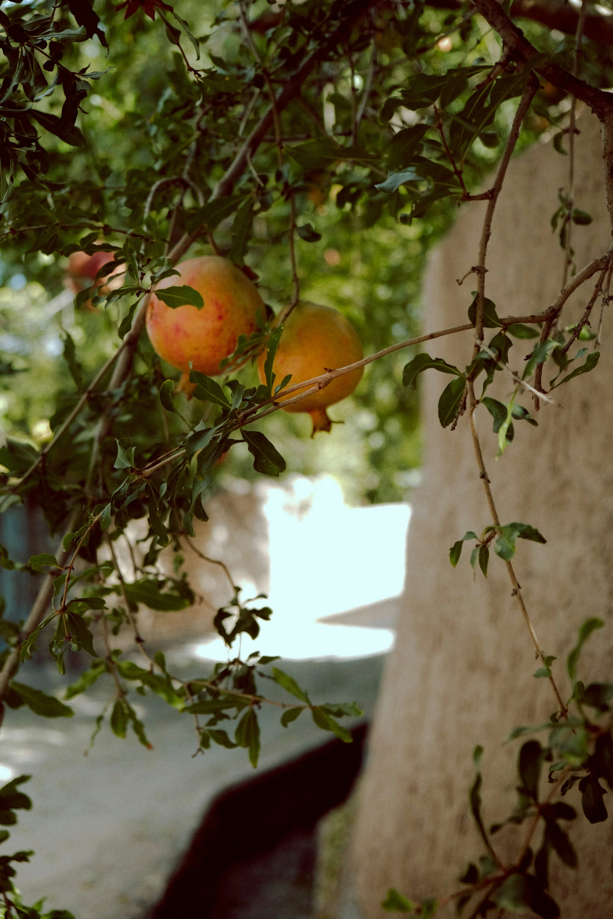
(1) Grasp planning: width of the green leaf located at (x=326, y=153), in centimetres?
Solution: 2.2 cm.
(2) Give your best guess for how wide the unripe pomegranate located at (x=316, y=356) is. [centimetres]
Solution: 7.5 cm.
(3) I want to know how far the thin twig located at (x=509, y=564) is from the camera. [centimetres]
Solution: 68.6 cm.
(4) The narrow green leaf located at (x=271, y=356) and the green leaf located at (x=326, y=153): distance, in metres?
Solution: 0.179 m.
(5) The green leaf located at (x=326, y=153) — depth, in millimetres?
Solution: 817 mm.
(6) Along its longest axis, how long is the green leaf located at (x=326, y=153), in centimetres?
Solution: 6.4 cm.
